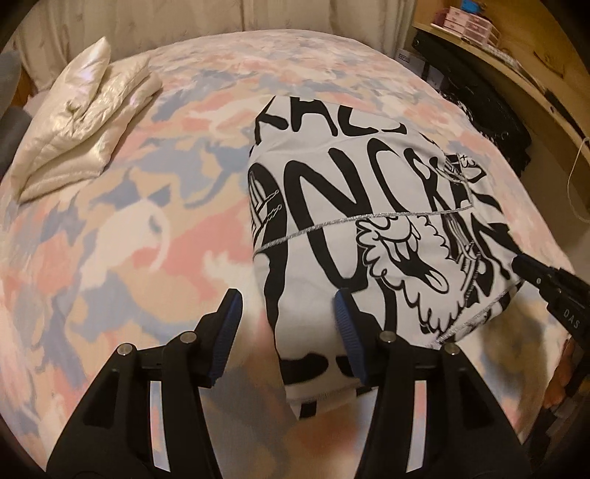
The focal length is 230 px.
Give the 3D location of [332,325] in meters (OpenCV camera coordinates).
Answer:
(0.025, 0.054, 0.131)

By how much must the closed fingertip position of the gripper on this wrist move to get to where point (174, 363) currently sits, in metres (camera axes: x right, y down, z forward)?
(-0.037, 0.005, -0.074)

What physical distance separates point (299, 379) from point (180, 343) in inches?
3.20

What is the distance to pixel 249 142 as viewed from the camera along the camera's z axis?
0.950 ft

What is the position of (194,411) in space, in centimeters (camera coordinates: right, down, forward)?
(-2.4, 4.4, 4.1)

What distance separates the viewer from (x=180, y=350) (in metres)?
0.063

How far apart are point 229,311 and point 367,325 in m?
0.058

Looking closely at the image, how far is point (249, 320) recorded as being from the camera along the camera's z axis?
0.176 meters

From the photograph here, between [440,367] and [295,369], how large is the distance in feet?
0.289

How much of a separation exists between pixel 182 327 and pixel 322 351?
115 mm

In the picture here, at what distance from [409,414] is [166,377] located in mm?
67

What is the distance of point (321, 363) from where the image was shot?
121mm

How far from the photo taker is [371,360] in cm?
6.4

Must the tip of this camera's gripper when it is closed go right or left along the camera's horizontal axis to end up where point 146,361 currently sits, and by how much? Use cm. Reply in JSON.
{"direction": "left", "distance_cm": 5.1}

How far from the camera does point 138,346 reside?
0.148m

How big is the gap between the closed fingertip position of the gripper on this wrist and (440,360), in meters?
0.089

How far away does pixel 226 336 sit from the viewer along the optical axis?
8.5 cm

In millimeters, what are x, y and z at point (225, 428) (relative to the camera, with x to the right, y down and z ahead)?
(-51, 147, 124)

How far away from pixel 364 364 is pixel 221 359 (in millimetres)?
51

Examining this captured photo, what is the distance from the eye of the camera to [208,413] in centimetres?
12.9

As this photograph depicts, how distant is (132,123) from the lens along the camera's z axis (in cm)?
31.5
